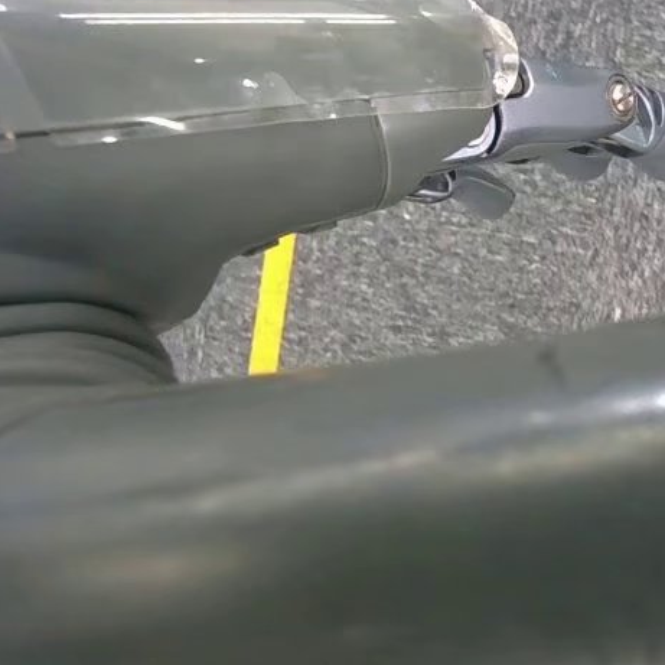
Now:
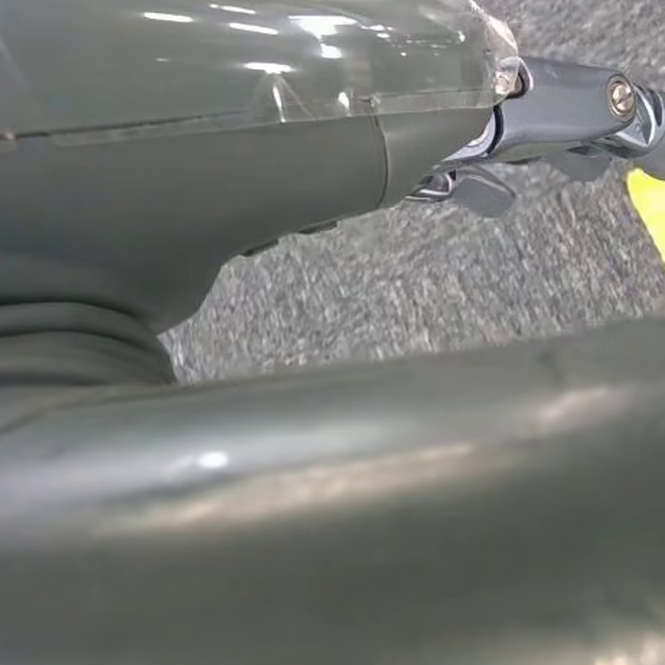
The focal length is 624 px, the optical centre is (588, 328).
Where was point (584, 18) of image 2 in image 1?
out of view
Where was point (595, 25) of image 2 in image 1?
out of view
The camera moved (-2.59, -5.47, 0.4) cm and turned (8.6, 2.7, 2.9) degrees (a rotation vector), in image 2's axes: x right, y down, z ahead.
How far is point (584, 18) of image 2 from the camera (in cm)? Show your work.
Match in image 1: out of view, so can't triangulate
Depth: about 56.8 cm
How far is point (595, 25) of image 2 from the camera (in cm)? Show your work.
Match in image 1: out of view, so can't triangulate
Depth: about 56.6 cm
